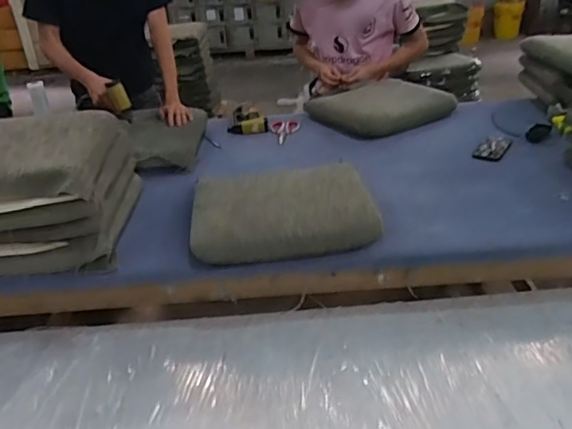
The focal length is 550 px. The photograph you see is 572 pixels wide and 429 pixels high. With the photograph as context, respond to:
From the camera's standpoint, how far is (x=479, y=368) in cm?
110.7

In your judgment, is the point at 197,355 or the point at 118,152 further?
the point at 118,152

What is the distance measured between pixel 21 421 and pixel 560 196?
1.318 m

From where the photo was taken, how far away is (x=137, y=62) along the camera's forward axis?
2024 mm

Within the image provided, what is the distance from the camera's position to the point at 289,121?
6.380 ft

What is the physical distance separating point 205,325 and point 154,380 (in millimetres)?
183

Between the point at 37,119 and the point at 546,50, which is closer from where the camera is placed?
the point at 37,119

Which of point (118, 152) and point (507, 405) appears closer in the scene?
point (507, 405)

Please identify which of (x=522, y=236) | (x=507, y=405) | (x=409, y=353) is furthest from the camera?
(x=522, y=236)

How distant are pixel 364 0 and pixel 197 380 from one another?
5.347 ft

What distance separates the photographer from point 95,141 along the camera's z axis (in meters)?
1.299

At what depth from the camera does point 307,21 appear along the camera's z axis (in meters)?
2.315

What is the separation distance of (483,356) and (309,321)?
0.379m

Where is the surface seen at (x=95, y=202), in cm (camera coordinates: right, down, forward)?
(-40.0, -2.4, 116.2)

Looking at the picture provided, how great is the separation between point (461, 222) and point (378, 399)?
48.7 centimetres

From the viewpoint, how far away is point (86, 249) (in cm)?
123.1

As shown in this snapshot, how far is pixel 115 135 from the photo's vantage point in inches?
55.69

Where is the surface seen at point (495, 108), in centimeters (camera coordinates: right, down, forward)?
(78.4, -39.7, 206.2)

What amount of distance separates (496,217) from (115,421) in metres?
0.955

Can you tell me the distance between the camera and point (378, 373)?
1.106 metres

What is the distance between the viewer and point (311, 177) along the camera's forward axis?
1452mm

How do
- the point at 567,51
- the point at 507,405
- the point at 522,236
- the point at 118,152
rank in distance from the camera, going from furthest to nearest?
the point at 567,51 > the point at 118,152 > the point at 522,236 > the point at 507,405

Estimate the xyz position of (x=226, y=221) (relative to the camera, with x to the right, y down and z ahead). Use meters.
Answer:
(-0.137, 0.016, 1.270)
